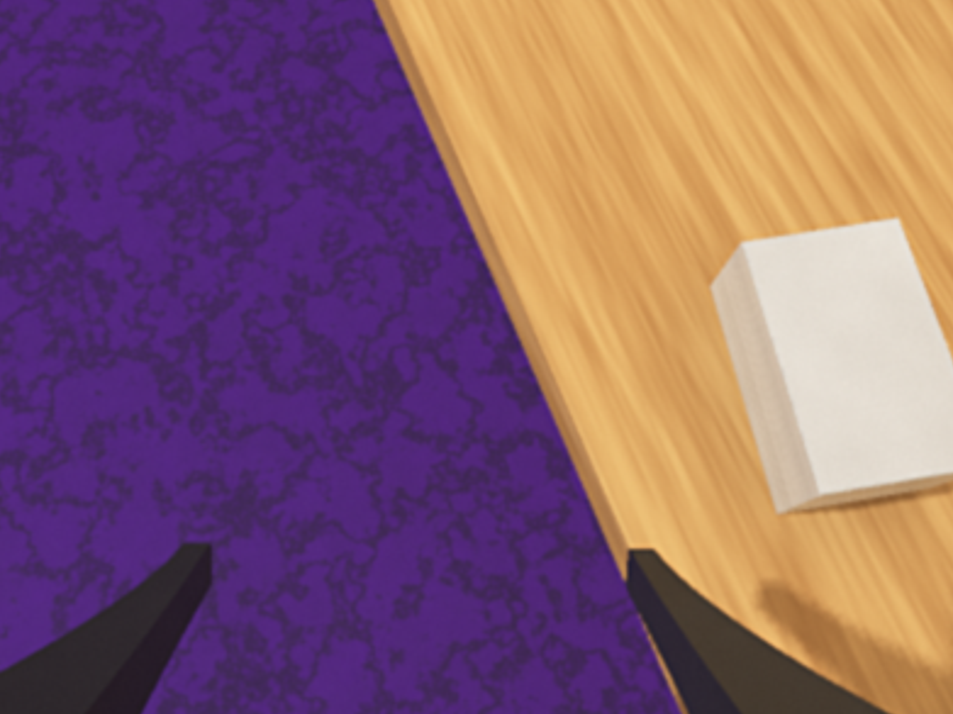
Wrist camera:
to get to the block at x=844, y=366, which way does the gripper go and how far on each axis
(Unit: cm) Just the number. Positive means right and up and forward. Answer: 12.3, 2.4, 8.2
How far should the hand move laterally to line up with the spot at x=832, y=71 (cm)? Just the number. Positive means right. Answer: 15.4
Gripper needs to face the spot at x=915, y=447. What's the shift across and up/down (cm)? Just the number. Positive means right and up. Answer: 13.9, 0.4
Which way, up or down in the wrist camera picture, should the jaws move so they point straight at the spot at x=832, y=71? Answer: up
